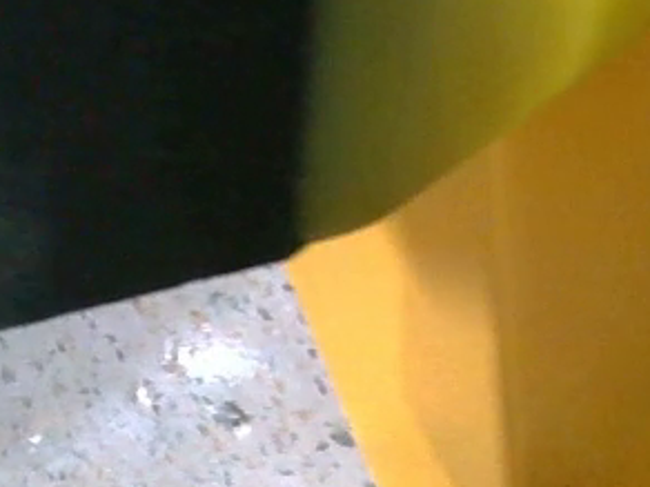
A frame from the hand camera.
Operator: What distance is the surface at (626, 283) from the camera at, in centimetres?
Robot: 7.7 centimetres
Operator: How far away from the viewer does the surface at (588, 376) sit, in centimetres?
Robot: 8.3 centimetres
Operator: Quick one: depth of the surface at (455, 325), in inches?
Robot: 3.8 inches
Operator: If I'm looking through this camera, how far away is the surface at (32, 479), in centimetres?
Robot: 23.2 centimetres
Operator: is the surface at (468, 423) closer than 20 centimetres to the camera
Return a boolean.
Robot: true
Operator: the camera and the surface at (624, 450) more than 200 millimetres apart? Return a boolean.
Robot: false
